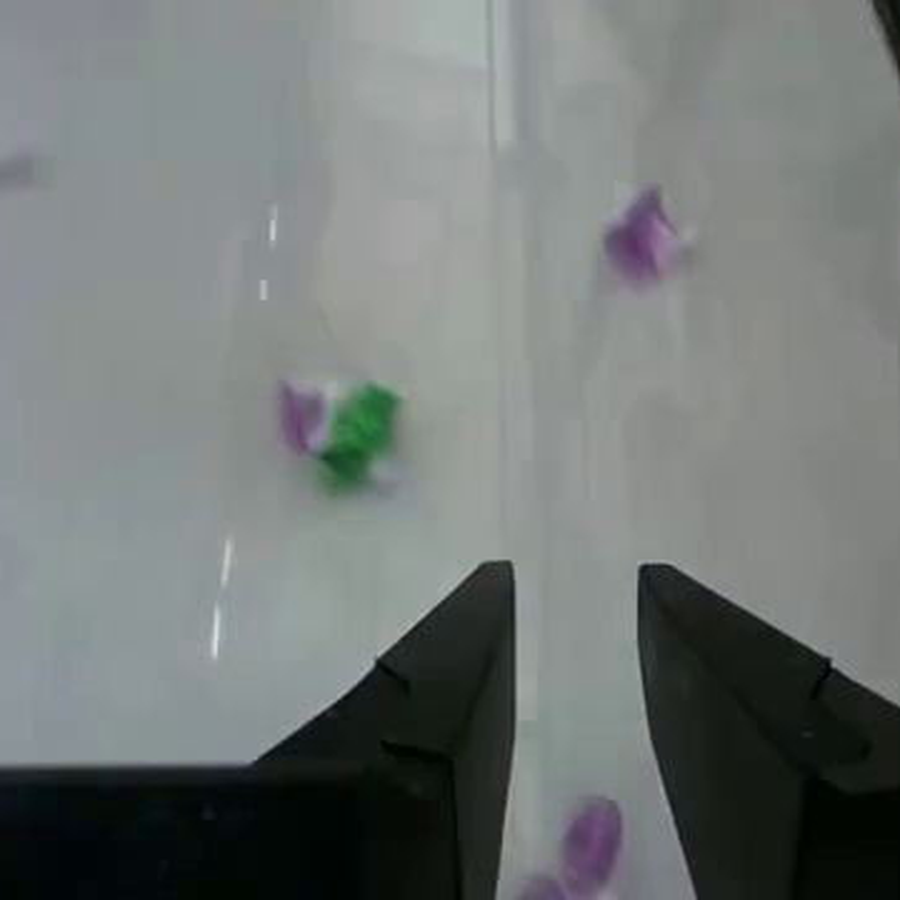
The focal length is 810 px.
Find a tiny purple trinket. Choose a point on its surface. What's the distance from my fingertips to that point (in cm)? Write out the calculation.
Where the fingertips would meet: pixel (579, 599), depth ≈ 11.0 cm
Tiny purple trinket: pixel (643, 241), depth ≈ 31.1 cm
Forward = object depth − fingertip depth = 31.1 − 11.0 = 20.1 cm
Right of the fingertips ≈ 4.3 cm
Down from the fingertips ≈ -10.2 cm
Straight-line distance = √(forward² + right² + down²) = √(20.1² + 4.3² + (-10.2)²) = 22.9 cm
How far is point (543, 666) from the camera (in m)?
0.24
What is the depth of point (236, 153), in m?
0.31
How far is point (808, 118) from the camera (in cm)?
36.5
